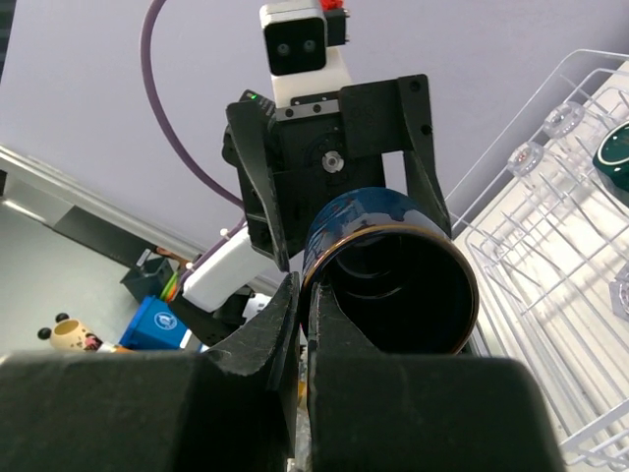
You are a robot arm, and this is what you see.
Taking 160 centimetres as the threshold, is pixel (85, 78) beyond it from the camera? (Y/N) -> N.
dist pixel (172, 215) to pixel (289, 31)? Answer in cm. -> ~64.8 centimetres.
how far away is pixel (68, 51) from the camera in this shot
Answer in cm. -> ~66.2 centimetres.
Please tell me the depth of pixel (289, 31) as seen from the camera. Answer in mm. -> ~251 millimetres.
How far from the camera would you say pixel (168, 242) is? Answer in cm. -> ~81.7 centimetres.
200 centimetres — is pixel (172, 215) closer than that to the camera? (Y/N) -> Y.
